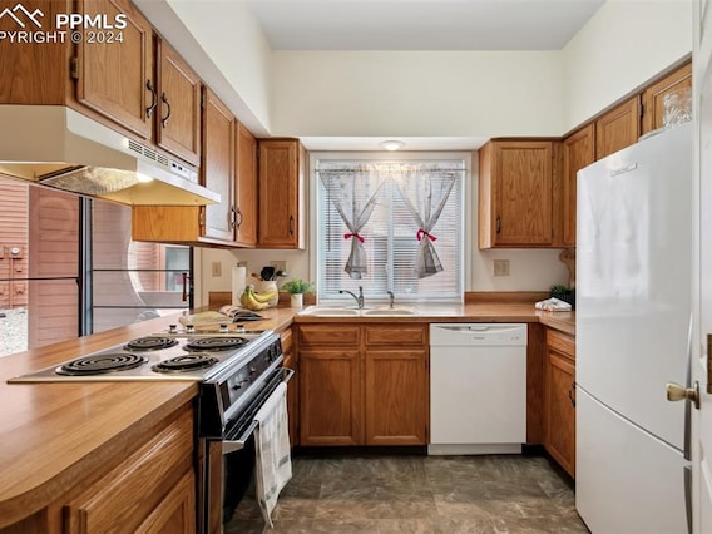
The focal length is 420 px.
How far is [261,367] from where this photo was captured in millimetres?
1766

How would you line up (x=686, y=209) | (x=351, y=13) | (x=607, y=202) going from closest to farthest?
(x=686, y=209), (x=607, y=202), (x=351, y=13)

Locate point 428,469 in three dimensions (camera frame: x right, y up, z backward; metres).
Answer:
(0.43, -1.19, -2.47)

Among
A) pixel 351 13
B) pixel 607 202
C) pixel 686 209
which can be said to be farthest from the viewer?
pixel 351 13

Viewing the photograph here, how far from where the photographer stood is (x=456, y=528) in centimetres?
192

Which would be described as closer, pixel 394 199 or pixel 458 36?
pixel 458 36

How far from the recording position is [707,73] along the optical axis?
75 cm

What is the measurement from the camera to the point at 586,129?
2605 mm

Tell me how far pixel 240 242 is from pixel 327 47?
57.1 inches

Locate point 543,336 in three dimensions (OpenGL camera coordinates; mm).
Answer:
(1158, -429, -2570)

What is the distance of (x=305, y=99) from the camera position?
9.60ft

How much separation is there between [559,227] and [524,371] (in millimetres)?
1039

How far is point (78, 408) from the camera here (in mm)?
975

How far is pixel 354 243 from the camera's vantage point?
329 cm

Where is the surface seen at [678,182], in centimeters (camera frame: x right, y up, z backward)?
(95, 25, -121)

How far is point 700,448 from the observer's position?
0.82 metres

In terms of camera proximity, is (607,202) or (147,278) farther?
(147,278)

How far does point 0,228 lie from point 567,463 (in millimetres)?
4184

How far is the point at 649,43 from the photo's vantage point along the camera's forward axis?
1.94 meters

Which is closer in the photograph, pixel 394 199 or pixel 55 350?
pixel 55 350

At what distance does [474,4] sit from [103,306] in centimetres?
357

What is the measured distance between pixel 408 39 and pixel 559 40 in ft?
3.29

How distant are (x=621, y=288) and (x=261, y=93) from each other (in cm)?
227
